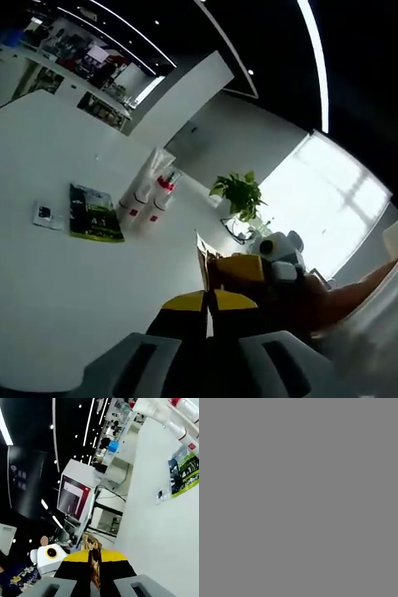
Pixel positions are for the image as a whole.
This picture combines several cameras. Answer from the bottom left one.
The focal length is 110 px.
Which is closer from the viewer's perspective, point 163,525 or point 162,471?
point 163,525

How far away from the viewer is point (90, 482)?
456.1 cm

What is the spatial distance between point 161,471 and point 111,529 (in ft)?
7.486

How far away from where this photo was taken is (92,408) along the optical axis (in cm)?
395.6

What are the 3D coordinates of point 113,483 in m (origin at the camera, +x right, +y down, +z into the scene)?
(0.563, -0.544, 4.370)

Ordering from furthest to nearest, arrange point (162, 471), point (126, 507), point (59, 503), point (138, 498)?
point (59, 503) → point (126, 507) → point (138, 498) → point (162, 471)

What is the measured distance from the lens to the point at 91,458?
17.519 feet

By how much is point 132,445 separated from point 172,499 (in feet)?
8.993

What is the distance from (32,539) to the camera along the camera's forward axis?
375.6cm

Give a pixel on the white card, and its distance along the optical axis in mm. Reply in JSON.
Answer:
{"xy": [160, 496], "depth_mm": 310}

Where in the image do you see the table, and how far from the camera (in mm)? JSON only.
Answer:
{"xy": [173, 550], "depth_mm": 173}

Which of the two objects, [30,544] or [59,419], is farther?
[30,544]

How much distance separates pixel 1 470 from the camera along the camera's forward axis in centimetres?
166.1

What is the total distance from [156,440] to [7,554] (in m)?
3.502

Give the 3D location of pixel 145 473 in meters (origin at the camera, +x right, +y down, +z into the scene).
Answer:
(0.220, -0.113, 0.488)

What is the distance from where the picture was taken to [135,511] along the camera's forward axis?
17.67 inches

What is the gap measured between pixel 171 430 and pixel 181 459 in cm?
13.2

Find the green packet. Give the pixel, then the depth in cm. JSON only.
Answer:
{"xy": [185, 471], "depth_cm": 21.8}

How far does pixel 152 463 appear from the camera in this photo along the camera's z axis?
45.6 cm

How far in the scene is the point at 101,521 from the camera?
8.118 feet
